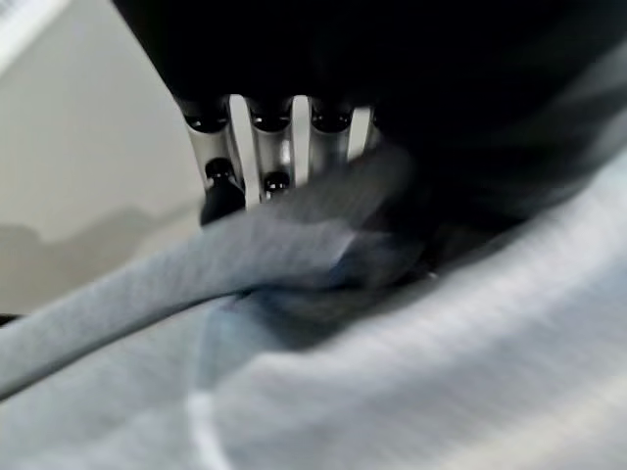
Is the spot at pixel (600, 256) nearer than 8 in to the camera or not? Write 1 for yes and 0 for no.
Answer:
1
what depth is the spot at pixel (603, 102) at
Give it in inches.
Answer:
~2.5 in.
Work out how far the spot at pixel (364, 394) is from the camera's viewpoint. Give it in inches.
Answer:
~3.4 in.
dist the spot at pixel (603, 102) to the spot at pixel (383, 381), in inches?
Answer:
~3.3 in.
